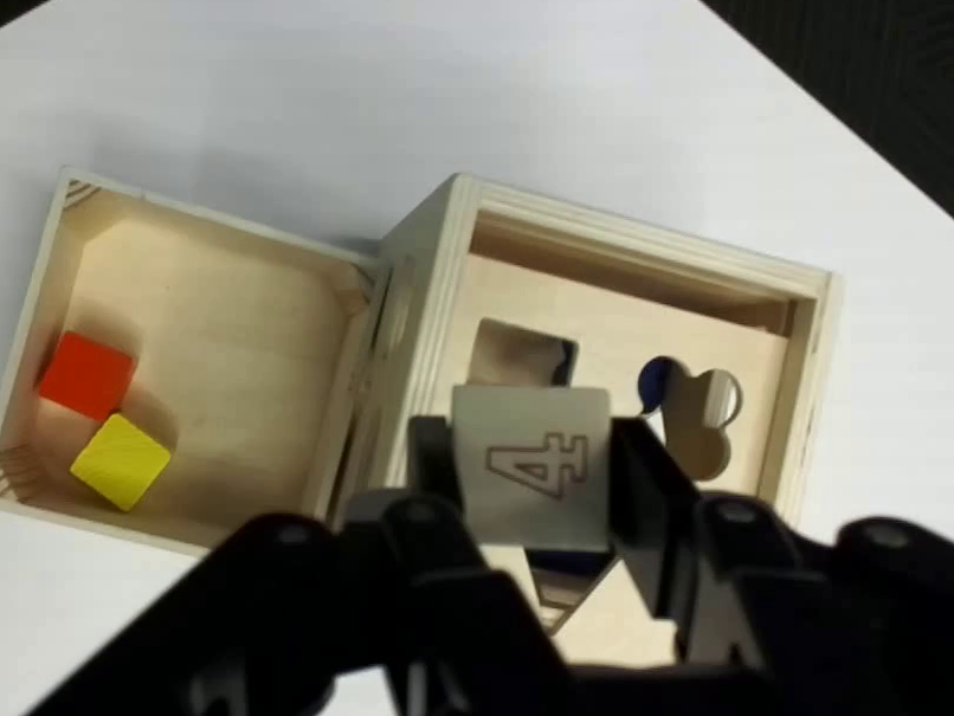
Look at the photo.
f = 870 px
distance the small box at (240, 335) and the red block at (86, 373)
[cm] 7.3 cm
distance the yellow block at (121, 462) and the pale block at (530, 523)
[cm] 23.9 cm
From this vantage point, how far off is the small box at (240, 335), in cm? 40.0 cm
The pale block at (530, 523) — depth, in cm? 16.2 cm
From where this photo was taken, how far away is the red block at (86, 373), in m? 0.359 m
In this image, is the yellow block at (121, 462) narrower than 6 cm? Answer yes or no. yes
